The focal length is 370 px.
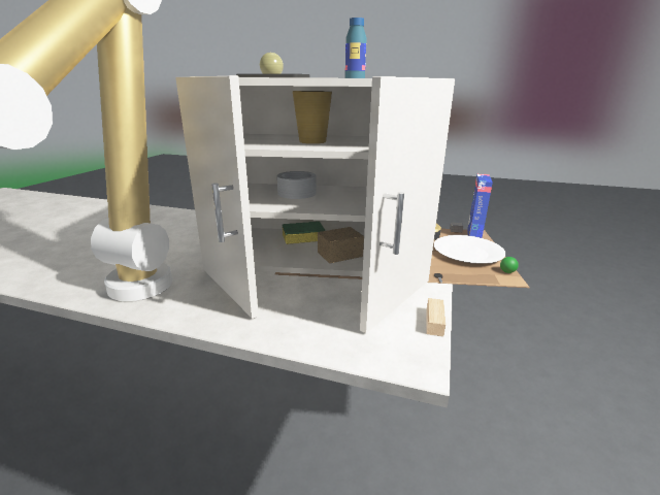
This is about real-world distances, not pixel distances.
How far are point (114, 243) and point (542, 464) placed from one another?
1434 millimetres

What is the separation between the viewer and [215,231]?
0.761 meters

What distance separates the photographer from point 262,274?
88.6 centimetres

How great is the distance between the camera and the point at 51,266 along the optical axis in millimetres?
917

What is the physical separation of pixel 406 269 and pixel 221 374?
117.2cm

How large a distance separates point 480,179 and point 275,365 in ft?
2.431

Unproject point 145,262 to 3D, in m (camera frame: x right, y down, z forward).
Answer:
(-0.377, 0.031, 0.762)

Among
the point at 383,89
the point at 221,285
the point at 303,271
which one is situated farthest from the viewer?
the point at 303,271

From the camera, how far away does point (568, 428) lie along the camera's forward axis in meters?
1.363

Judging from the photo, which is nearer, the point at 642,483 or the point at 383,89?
the point at 383,89

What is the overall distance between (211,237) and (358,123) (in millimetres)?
483

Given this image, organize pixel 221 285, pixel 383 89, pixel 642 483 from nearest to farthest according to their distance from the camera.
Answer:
pixel 383 89 < pixel 221 285 < pixel 642 483

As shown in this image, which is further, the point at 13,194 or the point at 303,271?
the point at 13,194

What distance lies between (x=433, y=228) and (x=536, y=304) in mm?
1683

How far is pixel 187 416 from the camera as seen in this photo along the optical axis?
1.400 m

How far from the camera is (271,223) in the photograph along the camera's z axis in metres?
1.112

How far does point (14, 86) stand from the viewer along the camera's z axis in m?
0.462

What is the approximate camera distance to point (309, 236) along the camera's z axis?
3.341ft

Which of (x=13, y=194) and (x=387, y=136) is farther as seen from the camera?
(x=13, y=194)

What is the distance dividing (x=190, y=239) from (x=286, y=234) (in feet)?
0.981

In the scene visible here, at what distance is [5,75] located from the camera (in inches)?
17.76

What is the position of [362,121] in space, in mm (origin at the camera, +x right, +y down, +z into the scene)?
(85, -330, 972)

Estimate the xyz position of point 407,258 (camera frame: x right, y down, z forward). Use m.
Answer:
(0.153, 0.021, 0.730)
